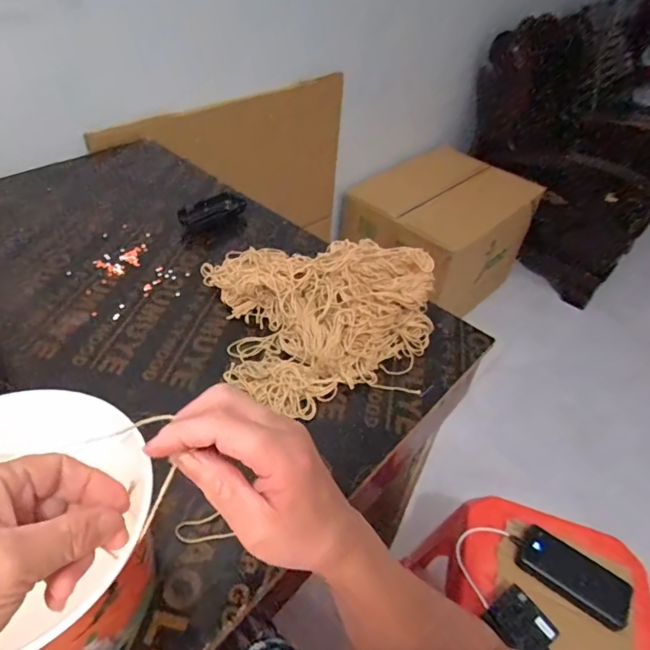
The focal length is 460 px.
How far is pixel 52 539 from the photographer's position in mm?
211

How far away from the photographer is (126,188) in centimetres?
79.9

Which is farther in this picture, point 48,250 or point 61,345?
point 48,250

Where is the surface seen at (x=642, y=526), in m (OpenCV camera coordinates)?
(1.039, 0.659, 1.515)

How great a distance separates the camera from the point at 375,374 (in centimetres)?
53.5

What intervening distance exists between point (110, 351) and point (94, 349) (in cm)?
1.7

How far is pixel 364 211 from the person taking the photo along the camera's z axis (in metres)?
1.639

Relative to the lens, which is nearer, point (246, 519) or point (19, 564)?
point (19, 564)

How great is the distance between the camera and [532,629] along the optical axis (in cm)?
62.6

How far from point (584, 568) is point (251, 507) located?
2.280ft

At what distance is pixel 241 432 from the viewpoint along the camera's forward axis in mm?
239

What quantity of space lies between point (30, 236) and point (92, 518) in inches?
23.32

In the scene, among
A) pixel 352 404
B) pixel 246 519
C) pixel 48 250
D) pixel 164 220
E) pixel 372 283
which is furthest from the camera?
pixel 164 220

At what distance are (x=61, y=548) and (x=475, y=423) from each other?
1620 mm

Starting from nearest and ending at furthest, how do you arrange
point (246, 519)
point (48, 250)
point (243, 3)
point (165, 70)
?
point (246, 519) < point (48, 250) < point (243, 3) < point (165, 70)

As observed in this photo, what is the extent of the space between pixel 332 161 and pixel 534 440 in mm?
1201

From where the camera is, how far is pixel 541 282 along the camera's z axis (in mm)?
2076

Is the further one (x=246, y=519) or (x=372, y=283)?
(x=372, y=283)

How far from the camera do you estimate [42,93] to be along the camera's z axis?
84.1 centimetres

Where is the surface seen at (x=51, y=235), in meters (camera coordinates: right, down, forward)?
(-0.404, -0.132, 0.683)

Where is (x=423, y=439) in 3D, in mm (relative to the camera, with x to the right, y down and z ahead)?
(154, 180, 726)

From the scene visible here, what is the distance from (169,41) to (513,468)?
2.044 m

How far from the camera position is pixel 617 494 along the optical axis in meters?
1.558
